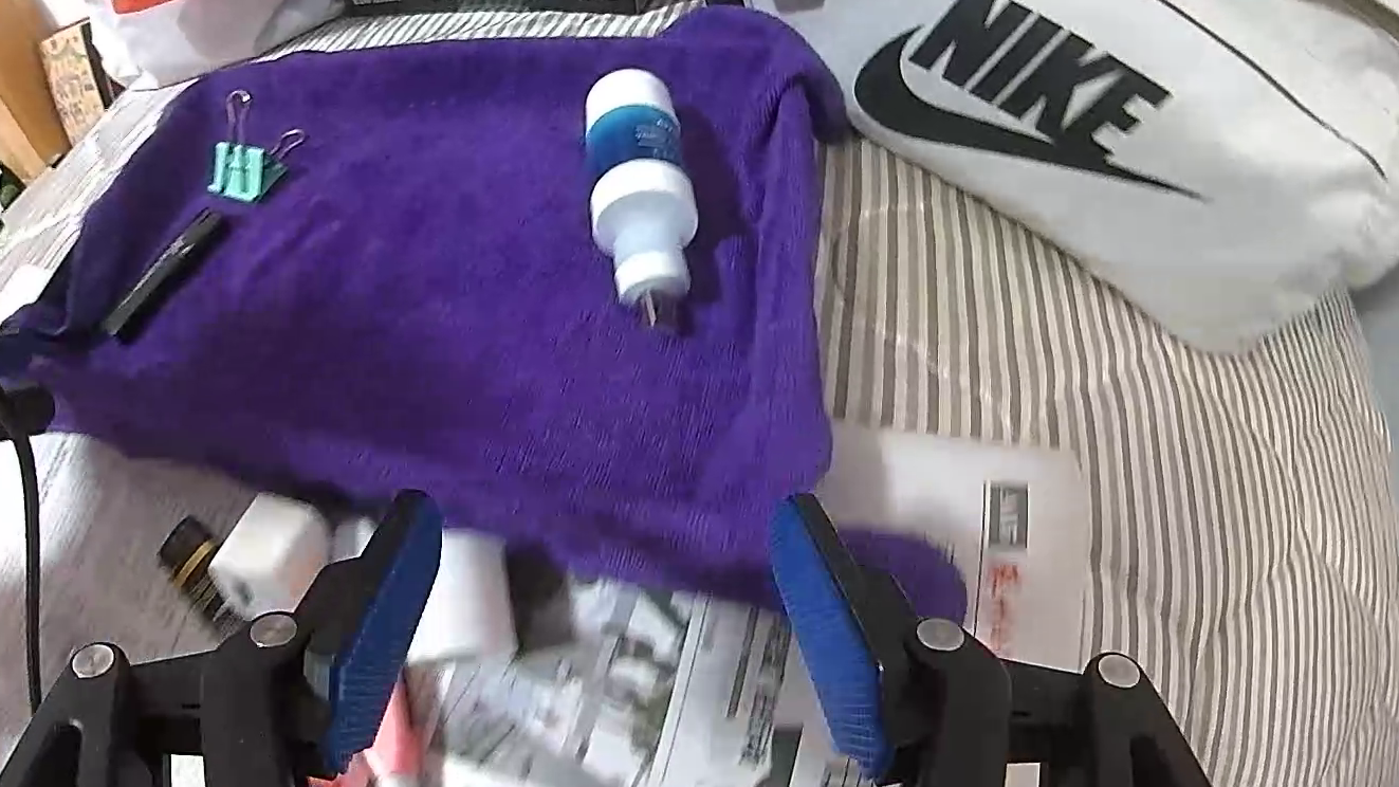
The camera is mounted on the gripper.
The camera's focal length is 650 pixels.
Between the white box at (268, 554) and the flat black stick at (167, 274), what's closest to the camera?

The white box.

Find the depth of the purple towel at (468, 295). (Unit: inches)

9.1 in.

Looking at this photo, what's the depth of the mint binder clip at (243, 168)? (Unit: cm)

27.8 cm.

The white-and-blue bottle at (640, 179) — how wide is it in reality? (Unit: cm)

3.5 cm.

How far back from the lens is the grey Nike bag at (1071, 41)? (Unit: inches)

6.4 in.

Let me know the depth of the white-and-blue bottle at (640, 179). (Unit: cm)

20.7 cm.

